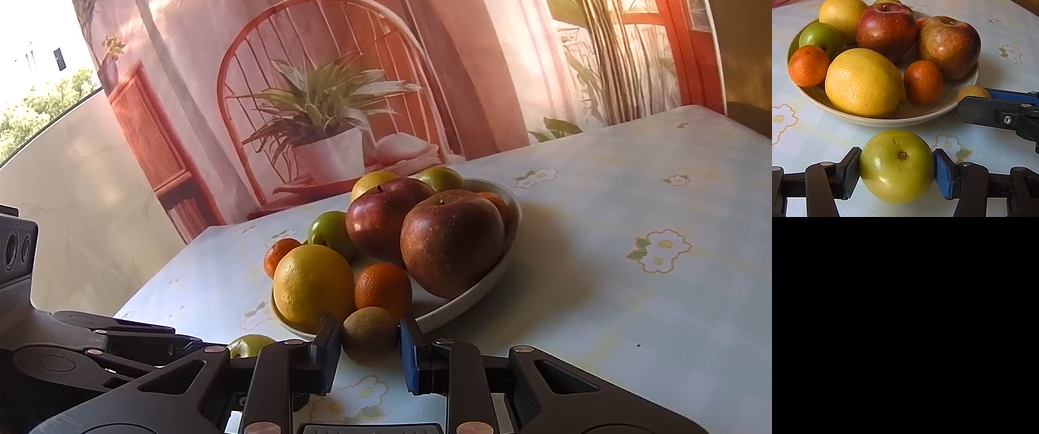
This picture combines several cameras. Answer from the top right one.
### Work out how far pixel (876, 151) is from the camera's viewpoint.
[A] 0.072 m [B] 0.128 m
[B] 0.128 m

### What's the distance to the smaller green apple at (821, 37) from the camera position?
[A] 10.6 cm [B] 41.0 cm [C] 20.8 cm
[C] 20.8 cm

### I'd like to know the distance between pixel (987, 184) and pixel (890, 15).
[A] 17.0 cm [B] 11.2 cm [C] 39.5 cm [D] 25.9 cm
[A] 17.0 cm

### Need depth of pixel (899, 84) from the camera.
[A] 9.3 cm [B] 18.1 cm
[B] 18.1 cm

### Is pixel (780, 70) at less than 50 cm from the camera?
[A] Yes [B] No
[A] Yes

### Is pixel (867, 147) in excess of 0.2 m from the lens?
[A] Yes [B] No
[B] No

